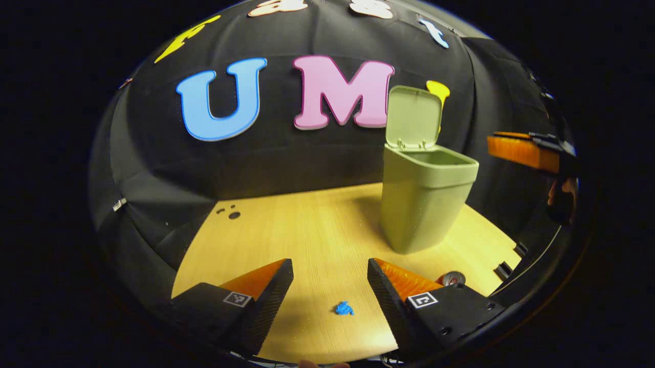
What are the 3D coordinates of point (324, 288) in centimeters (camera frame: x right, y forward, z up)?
(-1.0, 31.1, -25.5)

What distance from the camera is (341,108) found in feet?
1.532

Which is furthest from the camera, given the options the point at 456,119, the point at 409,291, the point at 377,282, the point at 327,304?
the point at 456,119

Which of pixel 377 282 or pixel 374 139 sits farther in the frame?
pixel 374 139

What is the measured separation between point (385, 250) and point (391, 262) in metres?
0.053

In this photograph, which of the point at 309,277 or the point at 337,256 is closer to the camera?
the point at 309,277

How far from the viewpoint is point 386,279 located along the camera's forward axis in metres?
0.097

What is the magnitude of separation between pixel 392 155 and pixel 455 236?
1.292ft

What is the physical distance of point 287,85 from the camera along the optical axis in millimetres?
381

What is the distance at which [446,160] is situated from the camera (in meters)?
0.380

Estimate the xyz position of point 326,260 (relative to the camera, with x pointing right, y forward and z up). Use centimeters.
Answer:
(-0.7, 39.0, -21.1)

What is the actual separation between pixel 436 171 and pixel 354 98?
1.249 feet

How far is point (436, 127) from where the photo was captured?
1.287 feet

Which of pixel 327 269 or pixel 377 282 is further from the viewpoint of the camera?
pixel 327 269

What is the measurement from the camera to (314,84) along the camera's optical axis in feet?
1.304

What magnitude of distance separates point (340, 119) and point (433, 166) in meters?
0.359

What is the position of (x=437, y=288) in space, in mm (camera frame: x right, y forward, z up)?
(70, 69, -73)

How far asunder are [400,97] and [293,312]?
0.626m

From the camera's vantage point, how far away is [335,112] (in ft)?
1.550

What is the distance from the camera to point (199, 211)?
58.1 cm

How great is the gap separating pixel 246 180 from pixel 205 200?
0.830ft

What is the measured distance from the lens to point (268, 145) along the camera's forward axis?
1.638 ft

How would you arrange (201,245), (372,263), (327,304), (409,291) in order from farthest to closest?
1. (201,245)
2. (327,304)
3. (372,263)
4. (409,291)
